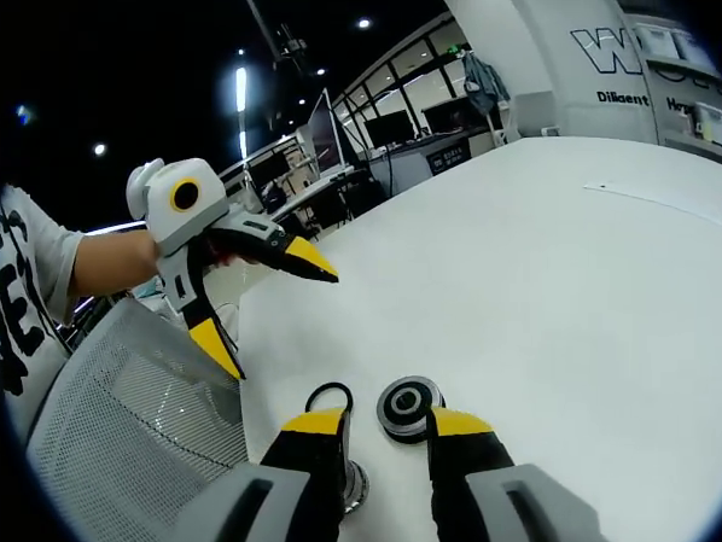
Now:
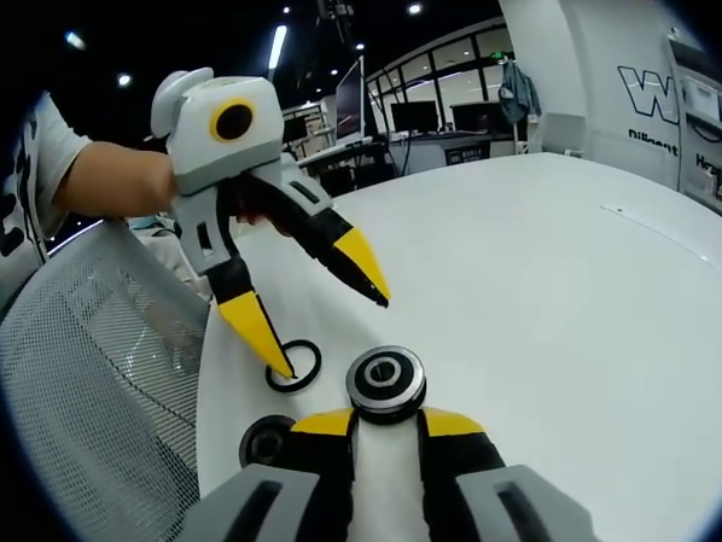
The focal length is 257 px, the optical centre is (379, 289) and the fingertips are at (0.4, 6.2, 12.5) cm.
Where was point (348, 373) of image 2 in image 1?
[377, 406]
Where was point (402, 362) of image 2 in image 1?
[422, 390]
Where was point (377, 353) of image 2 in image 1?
[399, 384]
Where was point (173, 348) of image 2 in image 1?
[213, 407]
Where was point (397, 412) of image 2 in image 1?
[422, 432]
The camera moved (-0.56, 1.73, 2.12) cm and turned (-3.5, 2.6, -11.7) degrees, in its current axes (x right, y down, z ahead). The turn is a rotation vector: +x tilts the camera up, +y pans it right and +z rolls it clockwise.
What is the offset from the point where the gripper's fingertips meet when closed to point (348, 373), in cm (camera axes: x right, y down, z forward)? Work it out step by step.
In image 1: (377, 406)
Lens distortion: too large to triangulate
Depth by eye: about 13.5 cm
Right of the camera: about -1.7 cm
Down from the camera: about 4.6 cm
From the fingertips = (right, down, depth) - fingertips = (-1.7, 4.6, 13.5) - (0.4, 6.2, 12.5) = (-2.1, -1.6, 1.0) cm
Is that point where the fingertips would close? maybe
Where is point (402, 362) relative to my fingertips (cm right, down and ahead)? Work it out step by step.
In image 1: (422, 390)
Lens distortion: too large to triangulate
Depth by eye: about 13.1 cm
Right of the camera: about 1.2 cm
Down from the camera: about 3.9 cm
From the fingertips = (right, down, depth) - fingertips = (1.2, 3.9, 13.1) - (0.4, 6.2, 12.5) = (0.8, -2.3, 0.6) cm
Is that point where the fingertips would close? no
